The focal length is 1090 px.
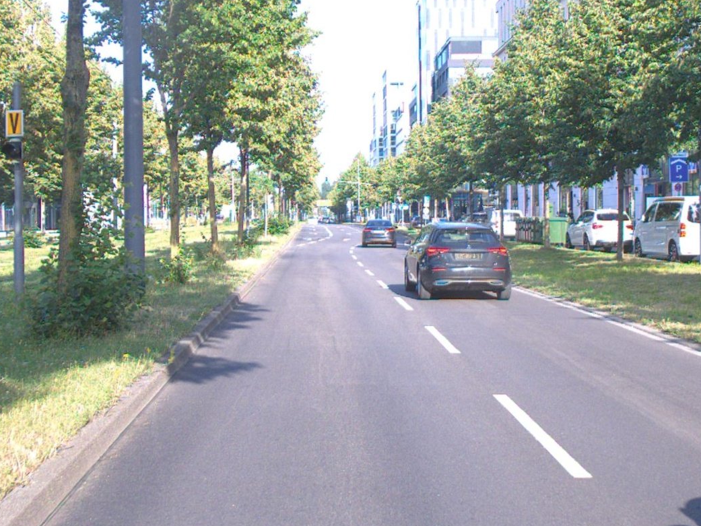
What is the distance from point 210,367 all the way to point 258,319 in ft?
17.1

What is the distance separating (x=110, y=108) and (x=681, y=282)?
44.5 metres

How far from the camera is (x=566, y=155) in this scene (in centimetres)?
3385

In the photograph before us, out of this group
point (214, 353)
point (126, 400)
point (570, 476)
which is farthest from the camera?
point (214, 353)

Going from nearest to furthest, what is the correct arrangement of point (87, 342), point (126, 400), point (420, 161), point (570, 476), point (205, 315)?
point (570, 476), point (126, 400), point (87, 342), point (205, 315), point (420, 161)

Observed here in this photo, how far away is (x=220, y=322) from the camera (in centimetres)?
1580

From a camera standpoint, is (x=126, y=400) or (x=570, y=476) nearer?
(x=570, y=476)

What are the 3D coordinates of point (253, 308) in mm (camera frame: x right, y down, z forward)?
(-1691, 762, 18990)

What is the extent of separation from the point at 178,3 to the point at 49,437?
1742 centimetres

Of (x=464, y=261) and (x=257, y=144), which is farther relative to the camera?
(x=257, y=144)

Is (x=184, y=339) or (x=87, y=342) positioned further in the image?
(x=184, y=339)

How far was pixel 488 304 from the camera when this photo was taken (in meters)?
20.0

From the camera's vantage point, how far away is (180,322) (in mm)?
14137

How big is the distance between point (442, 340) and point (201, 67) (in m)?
13.1

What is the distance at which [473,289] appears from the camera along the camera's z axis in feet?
65.2

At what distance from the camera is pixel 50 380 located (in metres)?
9.25

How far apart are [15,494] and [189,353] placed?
633 cm

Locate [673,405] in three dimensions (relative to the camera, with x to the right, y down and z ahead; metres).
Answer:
(2.76, 1.16, 9.36)

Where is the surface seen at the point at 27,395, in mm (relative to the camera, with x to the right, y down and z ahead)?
(-2525, 986, 8533)

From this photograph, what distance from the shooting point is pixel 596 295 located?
2070cm

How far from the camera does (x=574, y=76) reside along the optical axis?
99.2ft

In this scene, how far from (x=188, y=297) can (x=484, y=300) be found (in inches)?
227

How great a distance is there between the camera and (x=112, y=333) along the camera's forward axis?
12494 mm
